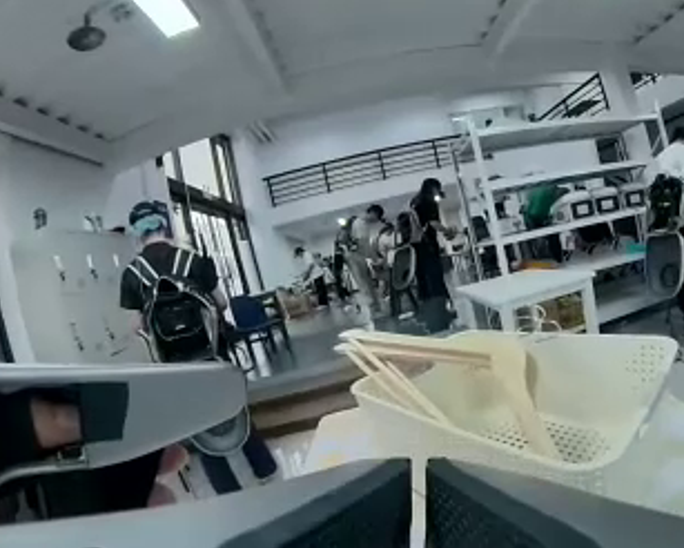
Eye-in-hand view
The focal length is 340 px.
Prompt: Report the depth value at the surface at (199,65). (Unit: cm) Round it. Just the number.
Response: 244

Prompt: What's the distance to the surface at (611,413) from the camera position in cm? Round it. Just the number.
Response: 33

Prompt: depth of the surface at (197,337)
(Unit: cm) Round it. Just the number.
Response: 166

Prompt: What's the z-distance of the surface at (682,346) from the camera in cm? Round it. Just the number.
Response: 155

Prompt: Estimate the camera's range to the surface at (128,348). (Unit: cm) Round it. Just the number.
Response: 241

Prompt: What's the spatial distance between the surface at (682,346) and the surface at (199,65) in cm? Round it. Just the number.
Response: 416

